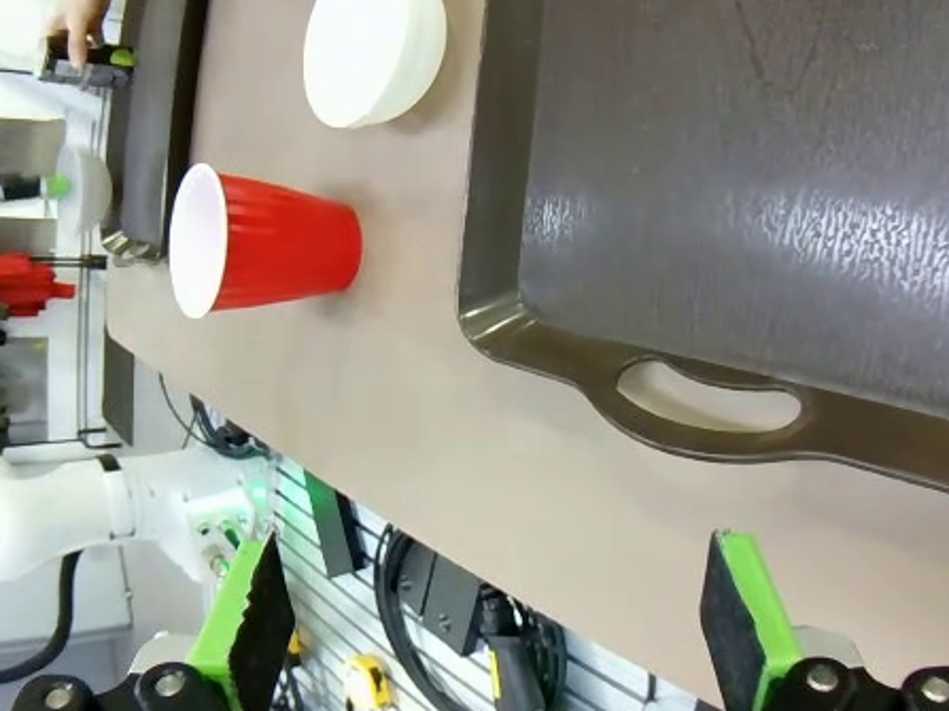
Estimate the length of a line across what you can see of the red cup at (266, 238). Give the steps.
Actual size: about 7.6 cm
Endpoints: (266, 183), (266, 304)
Size in pixels = 304 - 183 = 121 px
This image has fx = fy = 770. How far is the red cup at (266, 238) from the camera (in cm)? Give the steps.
Distance = focal length * actual size / size in pixels = 770 * 7.6 / 121 = 48.4 cm
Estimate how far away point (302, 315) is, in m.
0.574
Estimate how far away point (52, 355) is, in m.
3.587
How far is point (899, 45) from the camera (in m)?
0.237
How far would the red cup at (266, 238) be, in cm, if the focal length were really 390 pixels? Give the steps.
Distance = focal length * actual size / size in pixels = 390 * 7.6 / 121 = 24.5 cm
